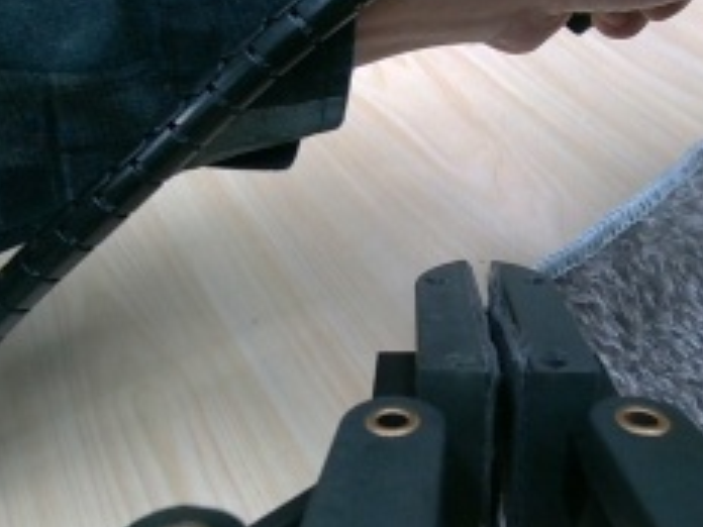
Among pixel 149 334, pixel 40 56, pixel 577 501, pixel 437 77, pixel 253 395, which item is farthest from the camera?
pixel 437 77

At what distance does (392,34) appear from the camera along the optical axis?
0.160 m

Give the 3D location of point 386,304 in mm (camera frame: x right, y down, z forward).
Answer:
(14, 15, 249)

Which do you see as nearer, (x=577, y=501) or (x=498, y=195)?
(x=577, y=501)

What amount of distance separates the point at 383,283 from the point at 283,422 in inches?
2.65

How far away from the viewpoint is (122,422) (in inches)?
8.91

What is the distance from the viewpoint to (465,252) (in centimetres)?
26.3

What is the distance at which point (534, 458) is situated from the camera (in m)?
0.079

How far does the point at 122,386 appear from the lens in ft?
0.775

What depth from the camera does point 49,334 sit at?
0.254 metres

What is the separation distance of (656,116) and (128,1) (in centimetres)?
26.0

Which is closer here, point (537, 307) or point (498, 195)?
point (537, 307)

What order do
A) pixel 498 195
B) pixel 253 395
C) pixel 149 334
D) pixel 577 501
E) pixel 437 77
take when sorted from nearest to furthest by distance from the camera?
pixel 577 501
pixel 253 395
pixel 149 334
pixel 498 195
pixel 437 77

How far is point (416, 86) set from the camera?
342 mm

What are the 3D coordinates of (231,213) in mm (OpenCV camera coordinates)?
(-50, -21, 290)

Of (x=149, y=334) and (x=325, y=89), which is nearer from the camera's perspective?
(x=325, y=89)

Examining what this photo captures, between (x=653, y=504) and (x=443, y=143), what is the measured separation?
26.5cm

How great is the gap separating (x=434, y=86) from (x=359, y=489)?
30.4 cm

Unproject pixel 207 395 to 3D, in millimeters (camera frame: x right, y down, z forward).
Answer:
(-48, 45, 230)

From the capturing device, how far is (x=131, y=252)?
0.279 meters

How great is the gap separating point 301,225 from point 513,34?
0.437 feet

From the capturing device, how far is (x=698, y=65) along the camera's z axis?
1.111 ft

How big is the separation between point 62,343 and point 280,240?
89mm
